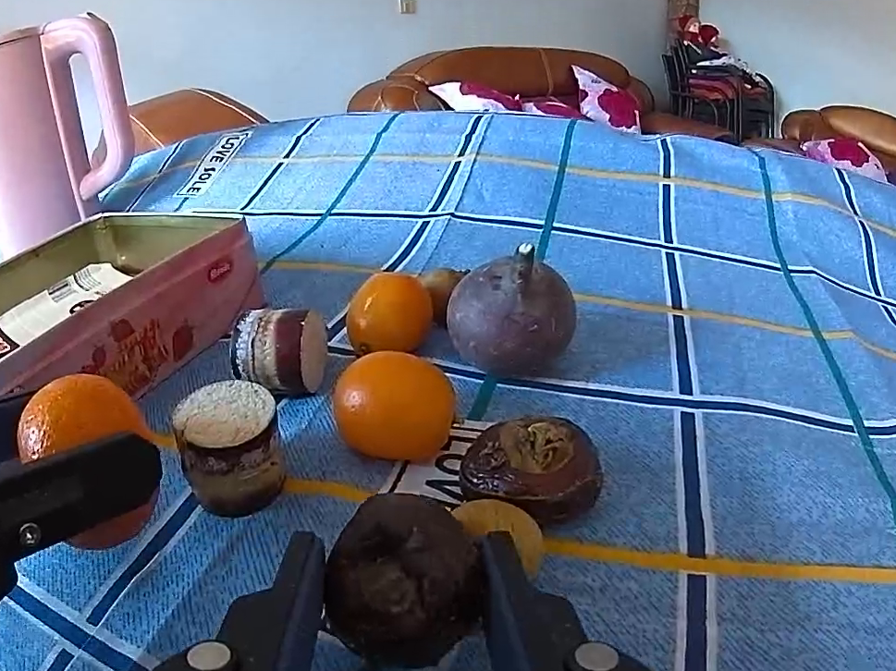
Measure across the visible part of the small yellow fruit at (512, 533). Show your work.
Real size ~ 2.4 cm
Edge pixels: (467, 502), (543, 555)
Apparent size = sqrt((543 - 467)**2 + (555 - 502)**2) = 93 px
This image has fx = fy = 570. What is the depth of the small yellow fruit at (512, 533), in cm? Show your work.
Distance from the camera = focal length * real size / apparent size = 570 * 2.4 / 93 = 14.7 cm
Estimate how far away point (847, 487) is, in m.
0.146
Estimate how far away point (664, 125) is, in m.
2.782
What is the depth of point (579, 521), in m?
0.158
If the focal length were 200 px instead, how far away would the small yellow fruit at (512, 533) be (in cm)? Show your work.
Distance from the camera = focal length * real size / apparent size = 200 * 2.4 / 93 = 5.2 cm
